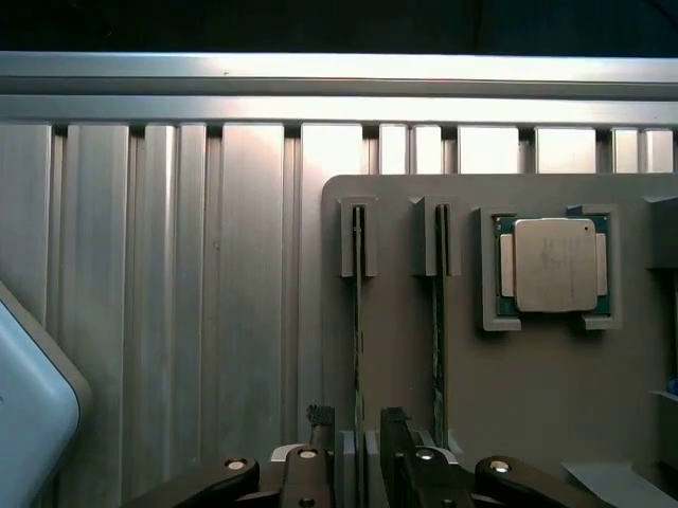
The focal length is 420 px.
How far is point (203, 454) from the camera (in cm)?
20.8
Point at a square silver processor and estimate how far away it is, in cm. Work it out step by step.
Position in the image: (554, 249)
Edges: (555, 218), (555, 311)
Size in pixels = 311 − 218 = 93 px
Physical size ≈ 4.2 cm
Distance = focal length × physical size / size in pixels = 420 × 4.2 / 93 = 19.0 cm
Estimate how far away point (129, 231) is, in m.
0.213
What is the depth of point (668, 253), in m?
0.193
